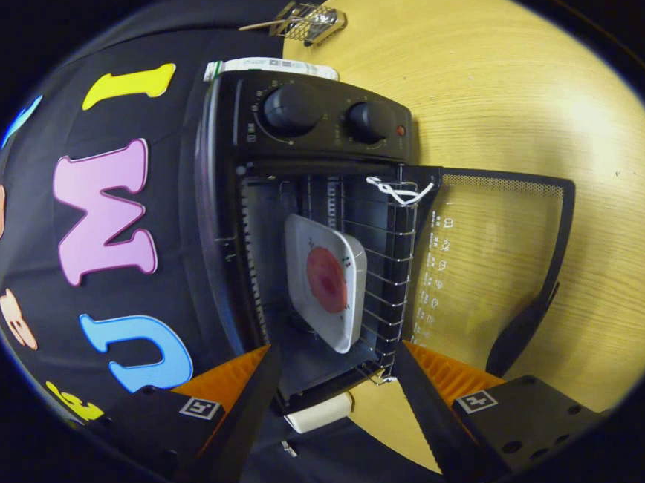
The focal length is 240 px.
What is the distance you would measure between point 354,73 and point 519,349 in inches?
15.39

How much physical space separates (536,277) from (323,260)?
20.8cm

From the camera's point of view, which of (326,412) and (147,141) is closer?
(326,412)

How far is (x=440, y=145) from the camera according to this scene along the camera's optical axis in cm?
19.0

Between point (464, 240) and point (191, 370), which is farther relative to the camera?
point (191, 370)

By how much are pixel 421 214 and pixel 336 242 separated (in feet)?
0.277

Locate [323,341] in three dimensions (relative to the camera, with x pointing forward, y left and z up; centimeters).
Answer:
(30.4, 0.0, -15.5)

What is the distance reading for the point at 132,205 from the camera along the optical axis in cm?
45.8

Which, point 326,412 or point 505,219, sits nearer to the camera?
point 505,219

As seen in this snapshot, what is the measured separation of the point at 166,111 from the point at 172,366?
81.8cm

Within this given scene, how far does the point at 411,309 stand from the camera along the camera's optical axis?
259 millimetres

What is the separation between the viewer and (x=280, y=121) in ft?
0.387

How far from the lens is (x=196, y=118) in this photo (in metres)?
0.505

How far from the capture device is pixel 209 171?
0.114 metres

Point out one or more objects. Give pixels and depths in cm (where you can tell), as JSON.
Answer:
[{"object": "pale wooden worktop", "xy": [524, 105]}, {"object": "black toaster oven", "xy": [302, 217]}, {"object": "white square plate", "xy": [325, 280], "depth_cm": 25.8}, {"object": "wire rack", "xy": [387, 268]}]

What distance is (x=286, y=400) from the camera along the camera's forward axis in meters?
0.195

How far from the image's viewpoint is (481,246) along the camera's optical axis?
7.10 inches

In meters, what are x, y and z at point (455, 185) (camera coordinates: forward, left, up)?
(0.186, -0.115, 0.058)
